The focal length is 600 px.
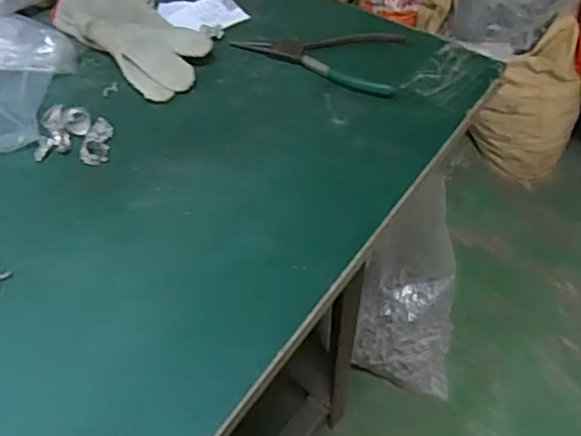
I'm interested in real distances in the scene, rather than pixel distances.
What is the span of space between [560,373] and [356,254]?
0.862 meters

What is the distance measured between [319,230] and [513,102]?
3.317ft

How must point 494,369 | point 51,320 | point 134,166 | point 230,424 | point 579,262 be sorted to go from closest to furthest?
1. point 230,424
2. point 51,320
3. point 134,166
4. point 494,369
5. point 579,262

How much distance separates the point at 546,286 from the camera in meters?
1.219

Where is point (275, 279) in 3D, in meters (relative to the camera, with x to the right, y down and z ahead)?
(-0.011, 0.045, 0.440)

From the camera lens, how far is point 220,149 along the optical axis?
1.724 feet

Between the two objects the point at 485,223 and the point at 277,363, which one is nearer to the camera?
the point at 277,363

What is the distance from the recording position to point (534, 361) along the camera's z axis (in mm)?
1127

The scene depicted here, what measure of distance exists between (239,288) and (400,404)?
75.8 cm

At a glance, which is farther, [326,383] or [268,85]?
[326,383]

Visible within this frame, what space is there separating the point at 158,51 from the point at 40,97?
11.9 cm

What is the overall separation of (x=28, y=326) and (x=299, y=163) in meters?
0.246

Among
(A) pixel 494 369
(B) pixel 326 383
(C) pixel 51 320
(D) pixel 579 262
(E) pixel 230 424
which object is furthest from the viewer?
(D) pixel 579 262

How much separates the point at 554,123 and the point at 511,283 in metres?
0.375

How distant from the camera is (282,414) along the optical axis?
100.7 centimetres

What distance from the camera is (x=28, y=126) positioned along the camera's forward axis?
21.00 inches

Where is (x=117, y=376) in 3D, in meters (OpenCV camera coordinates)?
(-0.117, 0.107, 0.404)

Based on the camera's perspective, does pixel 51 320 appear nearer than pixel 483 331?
Yes

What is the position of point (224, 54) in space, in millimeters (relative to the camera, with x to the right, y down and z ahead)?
(-65, -162, 589)

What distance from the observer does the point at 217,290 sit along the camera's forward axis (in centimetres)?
43.9

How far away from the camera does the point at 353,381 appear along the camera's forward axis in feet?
3.640

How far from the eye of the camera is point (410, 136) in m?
0.518

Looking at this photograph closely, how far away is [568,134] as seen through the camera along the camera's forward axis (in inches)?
54.39
